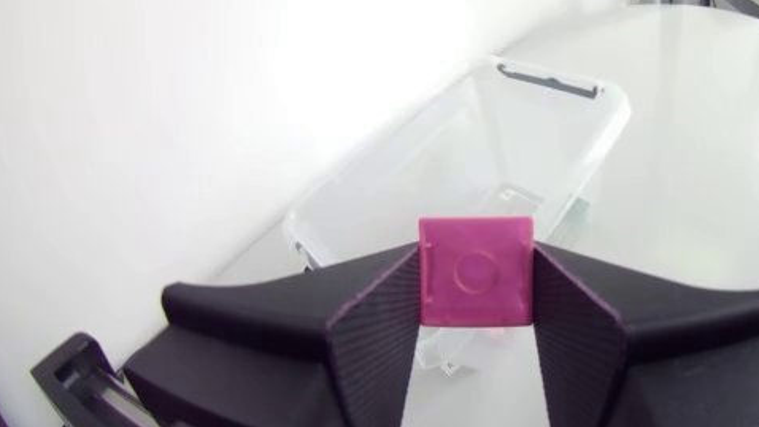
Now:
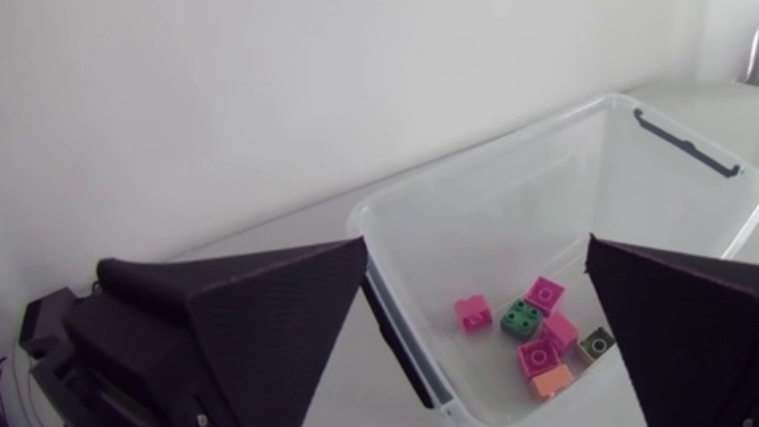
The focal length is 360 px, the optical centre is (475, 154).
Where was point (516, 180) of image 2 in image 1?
[410, 154]
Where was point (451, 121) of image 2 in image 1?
[358, 121]
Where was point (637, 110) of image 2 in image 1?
[500, 65]
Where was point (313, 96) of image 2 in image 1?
[233, 137]
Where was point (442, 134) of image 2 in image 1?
[353, 134]
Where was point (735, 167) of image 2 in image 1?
[595, 88]
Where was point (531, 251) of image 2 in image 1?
[450, 211]
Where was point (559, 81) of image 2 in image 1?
[446, 55]
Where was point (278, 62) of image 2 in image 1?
[196, 119]
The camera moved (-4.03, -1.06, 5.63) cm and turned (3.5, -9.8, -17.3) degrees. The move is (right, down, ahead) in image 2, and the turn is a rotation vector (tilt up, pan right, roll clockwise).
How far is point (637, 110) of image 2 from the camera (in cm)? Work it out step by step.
In image 1: (500, 65)
Lens distortion: too large to triangulate
Estimated depth: about 32.5 cm
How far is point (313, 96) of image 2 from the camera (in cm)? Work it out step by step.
In image 1: (233, 137)
Lens distortion: too large to triangulate
Estimated depth: about 44.0 cm
